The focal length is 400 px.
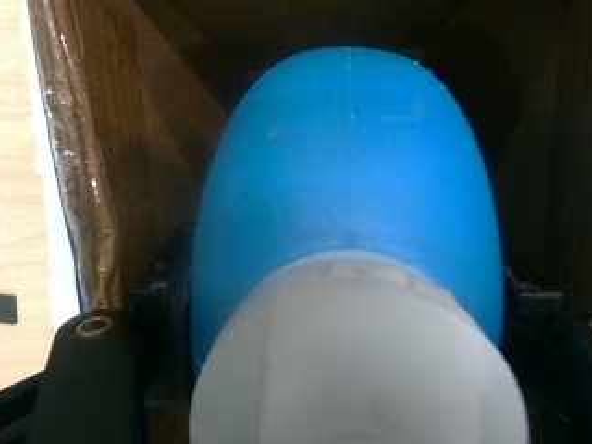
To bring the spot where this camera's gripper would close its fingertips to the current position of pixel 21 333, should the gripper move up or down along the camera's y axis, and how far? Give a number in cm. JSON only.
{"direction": "down", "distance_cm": 7.5}

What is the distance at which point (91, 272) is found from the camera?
0.243 feet

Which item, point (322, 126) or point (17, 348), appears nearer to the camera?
point (322, 126)

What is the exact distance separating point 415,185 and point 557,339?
3.8 cm

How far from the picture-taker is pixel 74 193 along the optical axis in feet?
0.233

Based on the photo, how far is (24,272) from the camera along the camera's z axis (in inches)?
11.03

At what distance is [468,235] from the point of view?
0.237 feet

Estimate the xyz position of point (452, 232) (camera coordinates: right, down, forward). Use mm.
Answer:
(27, 2, 71)

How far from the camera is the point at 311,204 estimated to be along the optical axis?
0.068 m

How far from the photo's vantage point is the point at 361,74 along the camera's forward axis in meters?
0.077

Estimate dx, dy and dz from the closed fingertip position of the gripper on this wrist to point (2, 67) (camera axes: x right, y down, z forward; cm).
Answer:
(-19.5, -10.7, 13.7)

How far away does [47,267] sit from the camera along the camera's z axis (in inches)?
10.94

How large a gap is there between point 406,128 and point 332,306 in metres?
0.037

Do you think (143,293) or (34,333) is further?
(34,333)

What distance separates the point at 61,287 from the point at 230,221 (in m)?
0.263

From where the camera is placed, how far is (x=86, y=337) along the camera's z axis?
63mm

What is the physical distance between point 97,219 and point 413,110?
6.2cm

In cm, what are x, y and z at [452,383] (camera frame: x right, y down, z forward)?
(1.9, 2.0, 5.0)

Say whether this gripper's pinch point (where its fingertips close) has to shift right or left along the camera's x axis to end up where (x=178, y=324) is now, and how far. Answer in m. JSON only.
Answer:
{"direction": "left", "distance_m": 0.028}

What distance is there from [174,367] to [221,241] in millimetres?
24

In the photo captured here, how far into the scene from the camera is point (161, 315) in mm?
71

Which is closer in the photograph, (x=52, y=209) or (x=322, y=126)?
(x=322, y=126)

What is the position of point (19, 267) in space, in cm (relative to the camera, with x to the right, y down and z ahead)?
(-19.8, 3.2, 28.0)

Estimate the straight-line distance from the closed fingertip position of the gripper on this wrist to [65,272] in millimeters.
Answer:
235
